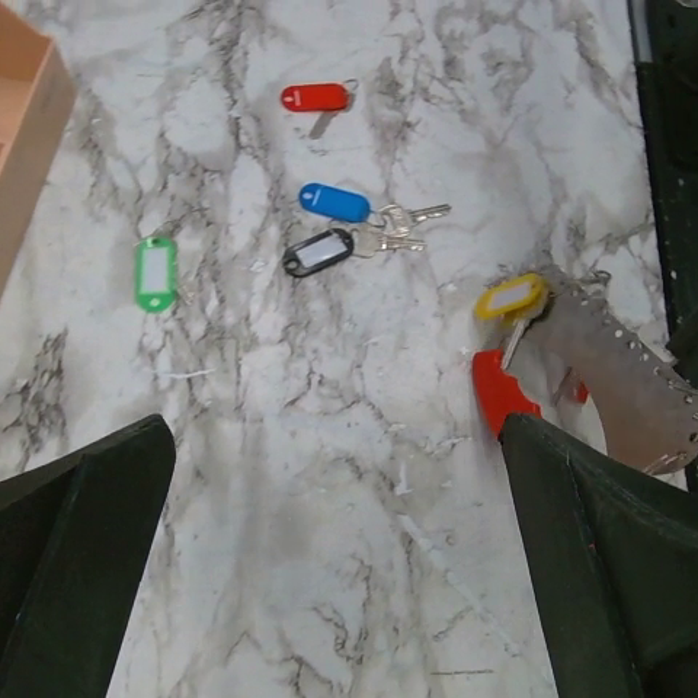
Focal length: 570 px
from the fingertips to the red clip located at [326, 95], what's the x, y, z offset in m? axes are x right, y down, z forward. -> [-0.021, -0.205, 0.255]
